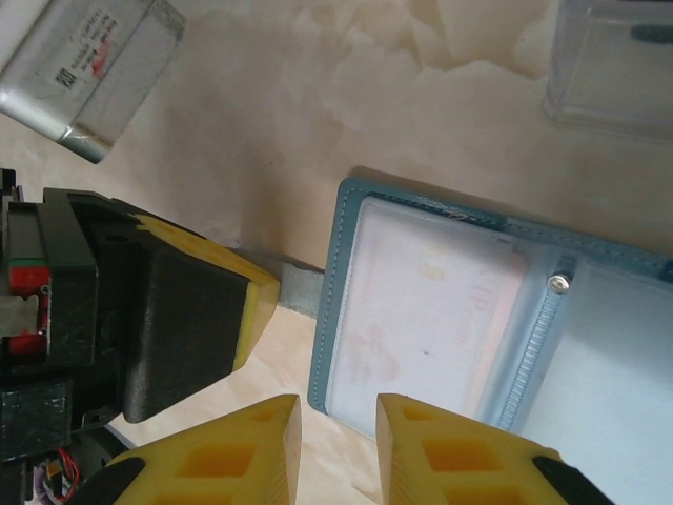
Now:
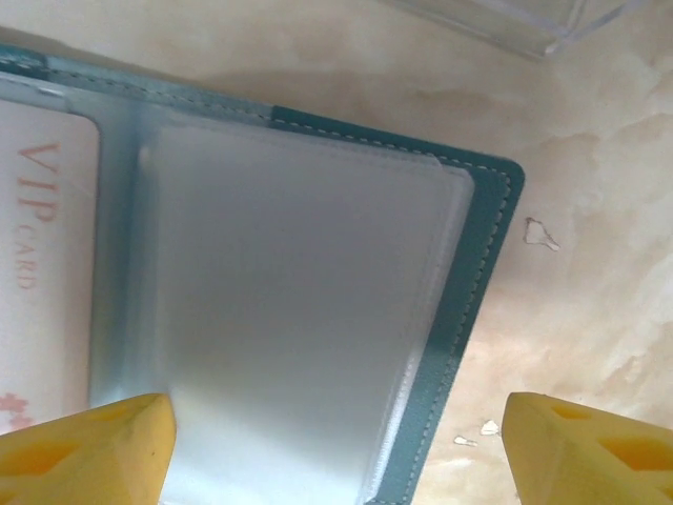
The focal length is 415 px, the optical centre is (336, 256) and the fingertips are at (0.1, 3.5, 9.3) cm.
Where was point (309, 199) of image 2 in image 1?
out of view
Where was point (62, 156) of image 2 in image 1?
[502, 276]
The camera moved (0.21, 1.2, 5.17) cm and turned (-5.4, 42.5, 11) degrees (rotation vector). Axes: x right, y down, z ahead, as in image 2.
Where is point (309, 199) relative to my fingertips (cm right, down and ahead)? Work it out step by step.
In image 1: out of view, so can't triangulate
Estimated depth ≈ 8.7 cm
Right of the camera = (x − centre x) × depth ÷ focal length = (309 − 336) × 8.7 ÷ 415 = -0.6 cm
Down from the camera = (y − centre y) × depth ÷ focal length = (199 − 256) × 8.7 ÷ 415 = -1.2 cm
From the fingertips = (right, down, depth) − fingertips = (-0.6, -1.2, 8.7) − (0.1, 3.5, 9.3) = (-0.7, -4.7, -0.6) cm
Between the fingers? no
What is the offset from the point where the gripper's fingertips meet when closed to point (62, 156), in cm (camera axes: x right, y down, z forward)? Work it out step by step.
In image 1: (502, 276)
Lens distortion: small
Without the rotation = (502, 276) rotated by (5.4, -42.5, -11) degrees = (178, 234)
Parallax in x = 178 − 62 = 116 px
Pixels from centre = 178 − 336 = -158 px
Depth = (focal length × move right − pixels from centre × move ahead) ÷ parallax = (415 × 0.21 − (-158) × 5.17) ÷ 116 = (87.15 − (-816.86)) ÷ 116 = 904.01 ÷ 116 = 7.8 cm
Right of the camera = (x − centre x) × depth ÷ focal length = (62 − 336) × 7.8 ÷ 415 = -5.1 cm
Down from the camera = (y − centre y) × depth ÷ focal length = (156 − 256) × 7.8 ÷ 415 = -1.9 cm
From the fingertips = (right, down, depth) − fingertips = (-5.1, -1.9, 7.8) − (0.1, 3.5, 9.3) = (-5.2, -5.4, -1.5) cm
Between the fingers? no
